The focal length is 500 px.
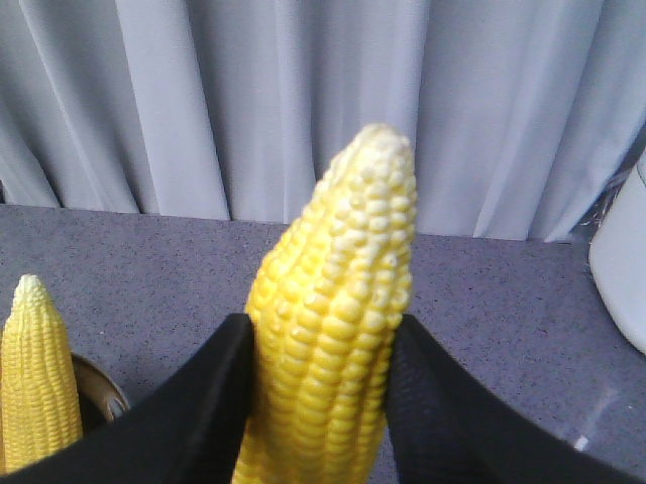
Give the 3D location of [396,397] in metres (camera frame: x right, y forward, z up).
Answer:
(0.016, 0.106, -0.036)

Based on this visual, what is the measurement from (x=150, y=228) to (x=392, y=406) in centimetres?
64.2

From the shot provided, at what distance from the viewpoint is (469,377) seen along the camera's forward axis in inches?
3.48

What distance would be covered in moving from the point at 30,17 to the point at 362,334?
22.46 inches

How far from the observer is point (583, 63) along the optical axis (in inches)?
20.01

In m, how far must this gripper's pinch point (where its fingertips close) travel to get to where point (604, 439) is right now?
0.476

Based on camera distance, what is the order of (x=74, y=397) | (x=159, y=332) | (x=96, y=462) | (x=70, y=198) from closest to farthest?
(x=96, y=462) < (x=74, y=397) < (x=159, y=332) < (x=70, y=198)

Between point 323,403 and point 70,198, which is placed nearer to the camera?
point 323,403

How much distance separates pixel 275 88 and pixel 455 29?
206mm

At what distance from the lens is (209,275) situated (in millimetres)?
634

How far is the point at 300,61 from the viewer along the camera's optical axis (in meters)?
0.532

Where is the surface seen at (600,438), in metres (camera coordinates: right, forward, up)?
(0.263, 0.477, -0.200)

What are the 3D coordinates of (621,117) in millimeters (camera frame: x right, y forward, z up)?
(319, 537, 118)

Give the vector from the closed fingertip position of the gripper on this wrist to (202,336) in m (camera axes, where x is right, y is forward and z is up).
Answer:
(-0.136, 0.445, -0.094)

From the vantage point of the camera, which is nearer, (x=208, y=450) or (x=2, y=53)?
(x=208, y=450)

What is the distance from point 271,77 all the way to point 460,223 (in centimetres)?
31.6

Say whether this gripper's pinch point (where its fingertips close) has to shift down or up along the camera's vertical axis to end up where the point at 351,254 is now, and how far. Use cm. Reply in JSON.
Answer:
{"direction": "up", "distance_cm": 2.4}

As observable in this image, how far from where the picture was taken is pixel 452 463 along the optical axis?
6.9cm

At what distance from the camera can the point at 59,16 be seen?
53.6cm

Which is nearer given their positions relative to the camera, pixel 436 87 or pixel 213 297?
pixel 436 87

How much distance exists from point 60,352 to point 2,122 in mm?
416

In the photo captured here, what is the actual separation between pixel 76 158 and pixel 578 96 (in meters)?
0.628

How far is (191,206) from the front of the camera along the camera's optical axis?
700 millimetres

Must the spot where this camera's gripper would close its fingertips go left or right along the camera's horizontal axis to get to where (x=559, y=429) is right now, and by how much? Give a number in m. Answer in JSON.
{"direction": "right", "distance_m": 0.228}

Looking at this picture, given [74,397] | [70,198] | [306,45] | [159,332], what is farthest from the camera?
[70,198]

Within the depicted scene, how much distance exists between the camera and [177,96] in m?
0.574

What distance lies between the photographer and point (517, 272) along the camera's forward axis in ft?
2.075
